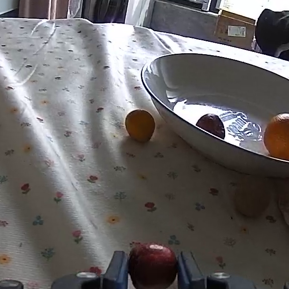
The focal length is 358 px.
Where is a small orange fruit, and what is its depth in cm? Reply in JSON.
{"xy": [140, 125], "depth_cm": 28.6}
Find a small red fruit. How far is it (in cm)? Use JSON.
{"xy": [153, 273], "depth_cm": 13.5}
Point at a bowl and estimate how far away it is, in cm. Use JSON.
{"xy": [247, 163], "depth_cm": 25.3}
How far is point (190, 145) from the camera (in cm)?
28.1
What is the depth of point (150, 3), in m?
2.617
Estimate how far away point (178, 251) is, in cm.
20.9
